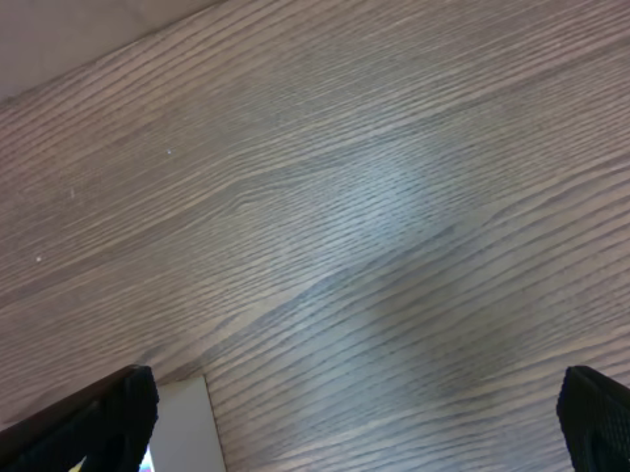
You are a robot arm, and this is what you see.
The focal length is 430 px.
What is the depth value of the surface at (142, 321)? about 371 mm
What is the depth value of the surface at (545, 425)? about 309 mm
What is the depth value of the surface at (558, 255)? about 312 mm
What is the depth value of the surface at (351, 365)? about 338 mm
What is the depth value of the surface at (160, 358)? about 367 mm
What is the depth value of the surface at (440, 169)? about 331 mm
